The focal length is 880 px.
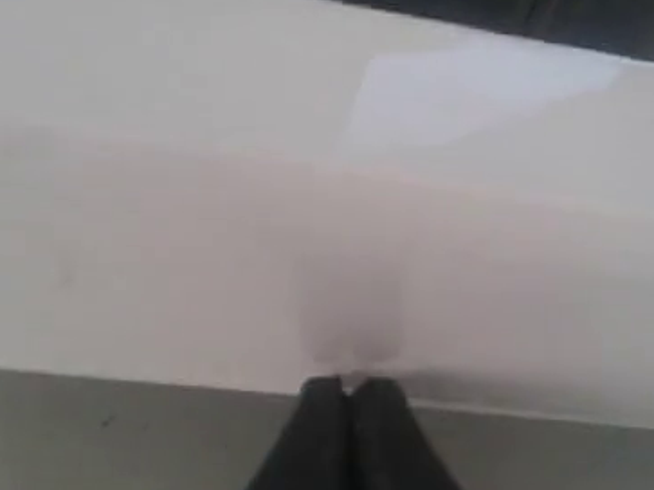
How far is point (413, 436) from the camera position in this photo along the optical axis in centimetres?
9.9

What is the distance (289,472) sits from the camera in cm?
9.1

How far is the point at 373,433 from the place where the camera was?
99 millimetres

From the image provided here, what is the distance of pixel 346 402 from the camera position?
11.0 cm

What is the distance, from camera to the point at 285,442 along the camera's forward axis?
9.7 cm

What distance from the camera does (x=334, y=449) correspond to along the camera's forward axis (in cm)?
9.6
